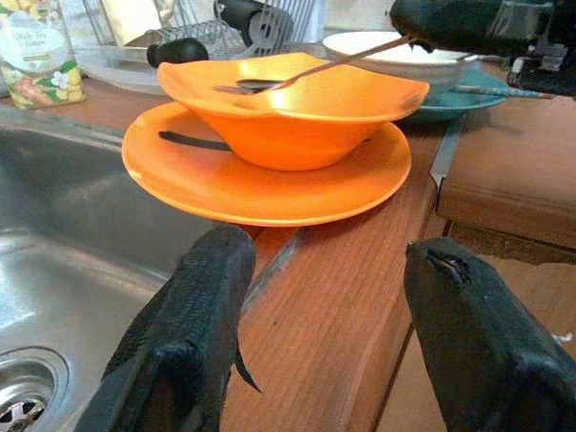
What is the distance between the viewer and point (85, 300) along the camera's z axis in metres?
0.410

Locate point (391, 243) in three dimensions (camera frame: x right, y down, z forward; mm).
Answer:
(61, 16, 229)

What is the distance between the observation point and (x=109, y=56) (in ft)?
1.754

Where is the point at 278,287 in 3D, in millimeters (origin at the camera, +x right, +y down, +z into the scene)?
(-5, 37, 198)

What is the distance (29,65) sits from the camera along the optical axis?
16.41 inches

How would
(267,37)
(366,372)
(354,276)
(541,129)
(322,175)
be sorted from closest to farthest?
(366,372) < (354,276) < (322,175) < (541,129) < (267,37)

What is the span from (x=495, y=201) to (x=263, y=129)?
0.650 ft

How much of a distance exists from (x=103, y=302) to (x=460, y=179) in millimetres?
368

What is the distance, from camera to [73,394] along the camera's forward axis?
13.35 inches

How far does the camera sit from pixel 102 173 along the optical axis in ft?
1.196

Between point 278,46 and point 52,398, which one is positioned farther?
point 278,46

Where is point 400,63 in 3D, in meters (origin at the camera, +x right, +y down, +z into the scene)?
(0.101, -0.136, 0.344)

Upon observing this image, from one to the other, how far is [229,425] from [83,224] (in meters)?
0.352

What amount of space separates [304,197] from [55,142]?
0.270m

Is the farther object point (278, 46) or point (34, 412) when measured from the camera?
point (278, 46)

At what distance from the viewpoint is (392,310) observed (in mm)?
186

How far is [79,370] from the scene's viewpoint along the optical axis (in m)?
0.354

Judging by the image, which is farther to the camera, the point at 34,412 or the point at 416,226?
the point at 34,412

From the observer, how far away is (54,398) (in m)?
0.335

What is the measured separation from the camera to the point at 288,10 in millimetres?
625

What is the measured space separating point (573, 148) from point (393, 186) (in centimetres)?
24.0

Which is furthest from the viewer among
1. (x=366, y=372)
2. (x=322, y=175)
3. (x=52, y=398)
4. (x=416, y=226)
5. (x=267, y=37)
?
(x=267, y=37)

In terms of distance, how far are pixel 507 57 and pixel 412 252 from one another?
0.545ft
